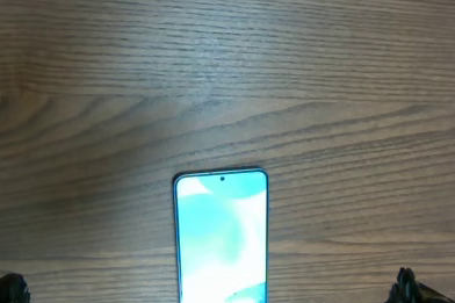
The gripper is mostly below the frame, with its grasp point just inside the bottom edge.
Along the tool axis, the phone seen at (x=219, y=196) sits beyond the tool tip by 18 cm.
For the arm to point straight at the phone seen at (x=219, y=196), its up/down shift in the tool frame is 8 cm down.
